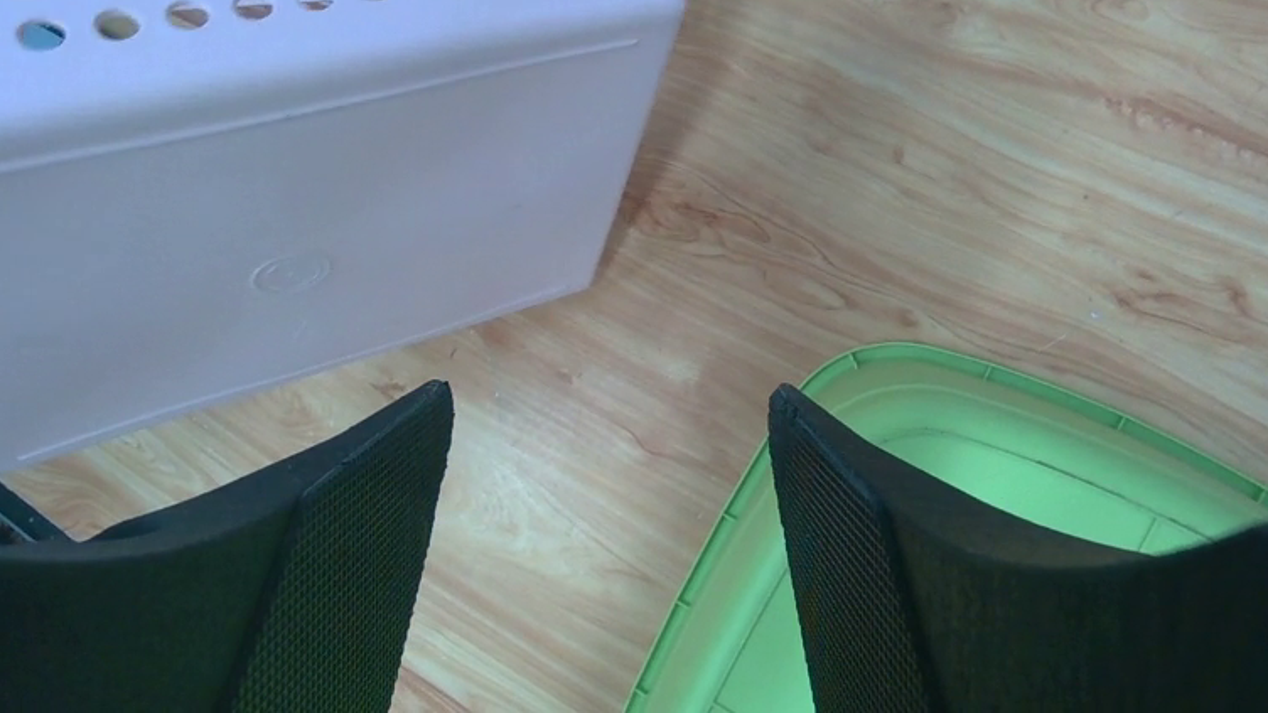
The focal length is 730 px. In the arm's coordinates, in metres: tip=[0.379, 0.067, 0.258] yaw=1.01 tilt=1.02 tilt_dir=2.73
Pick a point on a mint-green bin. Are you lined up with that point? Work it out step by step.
Mint-green bin: pixel (1044, 452)
Going straight down, the gripper lands at: (736, 400)
Error right in the image ≈ 0.124 m
Error up in the image ≈ -0.019 m
Image right, in the arm's axes = (cos(yaw), sin(yaw)) = (cos(1.01), sin(1.01)) = (0.532, 0.847)
Image up, in the arm's axes = (-sin(yaw), cos(yaw)) = (-0.847, 0.532)
Move = error right · image right + error up · image up = 0.124 · (0.532, 0.847) + (-0.019) · (-0.847, 0.532) = (0.082, 0.095) m
Target = tip + move = (0.379, 0.067) + (0.082, 0.095) = (0.461, 0.162) m
Length of the move = √(0.082² + 0.095²) = 0.125 m
Lined up (within 0.02 m)? 0.125 ≥ 0.02, so no
